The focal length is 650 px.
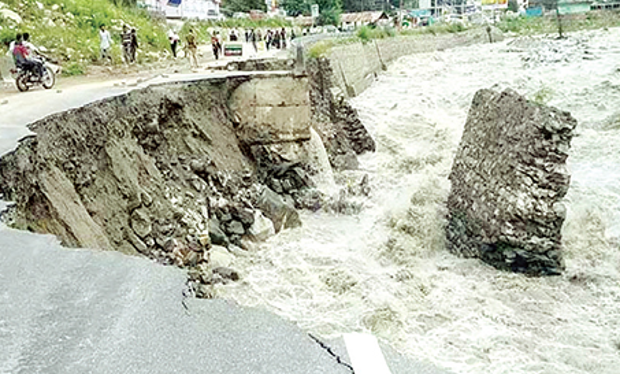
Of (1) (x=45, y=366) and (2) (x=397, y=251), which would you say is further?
(2) (x=397, y=251)

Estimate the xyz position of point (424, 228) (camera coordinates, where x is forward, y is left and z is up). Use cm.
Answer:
(1137, -201, -72)

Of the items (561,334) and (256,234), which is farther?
(256,234)

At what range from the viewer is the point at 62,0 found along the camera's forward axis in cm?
2715

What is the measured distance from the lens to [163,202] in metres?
10.9

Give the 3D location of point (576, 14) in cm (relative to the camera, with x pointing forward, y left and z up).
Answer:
(7560, -3070, 1981)

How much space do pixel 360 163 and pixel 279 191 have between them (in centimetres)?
383

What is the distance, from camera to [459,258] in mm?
10069

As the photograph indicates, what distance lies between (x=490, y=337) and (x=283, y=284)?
117 inches

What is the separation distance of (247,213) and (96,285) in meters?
7.05

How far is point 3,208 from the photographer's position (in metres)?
6.82

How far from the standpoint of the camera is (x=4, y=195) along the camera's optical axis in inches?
294

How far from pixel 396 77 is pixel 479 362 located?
3365 centimetres

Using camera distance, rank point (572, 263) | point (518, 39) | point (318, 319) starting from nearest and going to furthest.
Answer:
1. point (318, 319)
2. point (572, 263)
3. point (518, 39)

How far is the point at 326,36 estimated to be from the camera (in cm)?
4048

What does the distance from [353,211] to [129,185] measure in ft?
16.6

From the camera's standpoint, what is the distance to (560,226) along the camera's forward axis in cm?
937

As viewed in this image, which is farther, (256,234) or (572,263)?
(256,234)

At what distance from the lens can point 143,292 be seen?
4776 millimetres

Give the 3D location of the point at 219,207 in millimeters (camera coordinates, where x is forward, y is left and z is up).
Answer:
(12140, 1683, -384)

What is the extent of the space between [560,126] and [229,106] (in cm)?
810

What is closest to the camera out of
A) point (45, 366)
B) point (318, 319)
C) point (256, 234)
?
point (45, 366)

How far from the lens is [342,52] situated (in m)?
29.7
